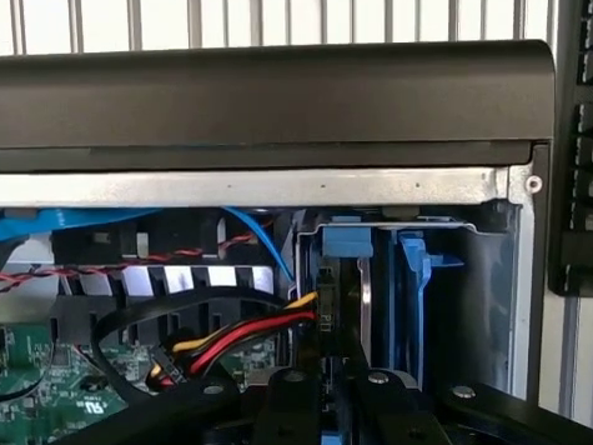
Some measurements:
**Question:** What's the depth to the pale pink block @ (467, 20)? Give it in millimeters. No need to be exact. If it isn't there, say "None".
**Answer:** None

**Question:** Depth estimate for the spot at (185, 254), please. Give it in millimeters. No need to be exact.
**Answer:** 215

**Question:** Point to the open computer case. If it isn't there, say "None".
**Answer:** (215, 103)

